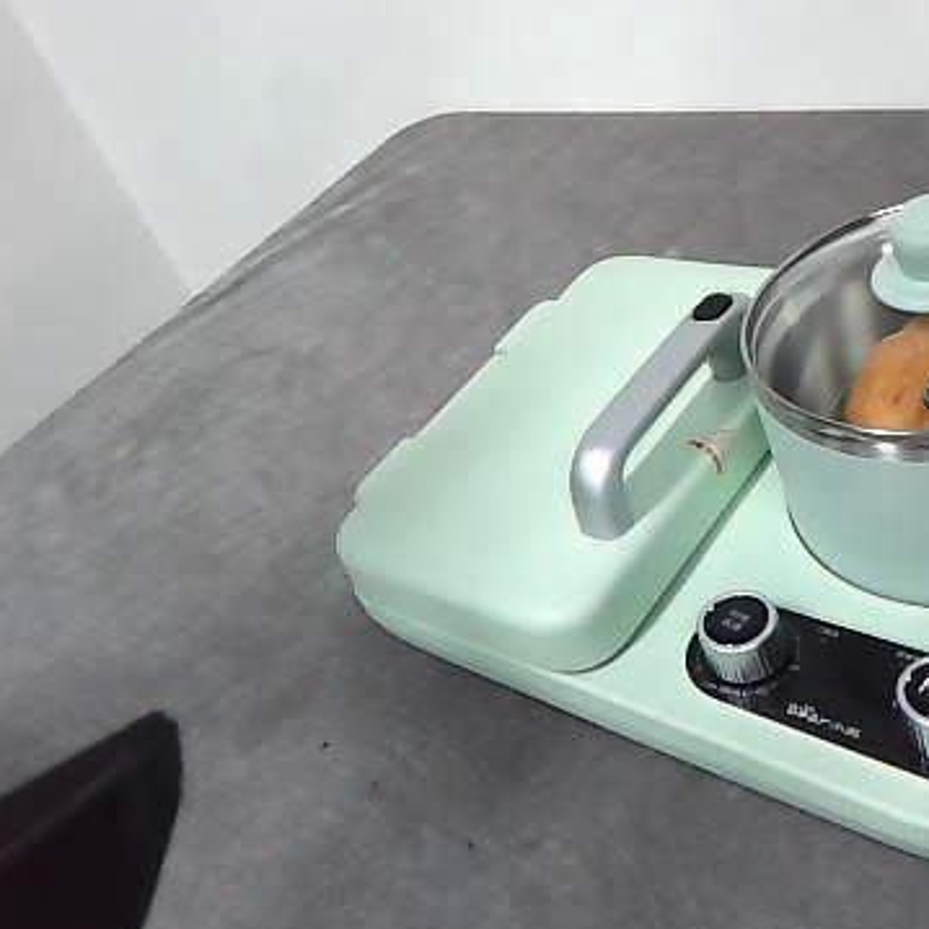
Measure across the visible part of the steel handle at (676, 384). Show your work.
True size ≈ 13.1 cm
Endpoints: (577, 521), (741, 295)
Size in the image = √((741 − 577)² + (521 − 295)²) = 279 px
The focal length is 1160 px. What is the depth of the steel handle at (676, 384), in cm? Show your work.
Distance from the camera = focal length × true size ÷ size in the image = 1160 × 13.1 ÷ 279 = 54.5 cm
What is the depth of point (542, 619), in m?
0.48
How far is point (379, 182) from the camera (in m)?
1.08
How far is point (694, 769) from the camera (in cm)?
50.6
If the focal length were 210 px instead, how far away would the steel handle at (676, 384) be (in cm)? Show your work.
Distance from the camera = focal length × true size ÷ size in the image = 210 × 13.1 ÷ 279 = 9.9 cm
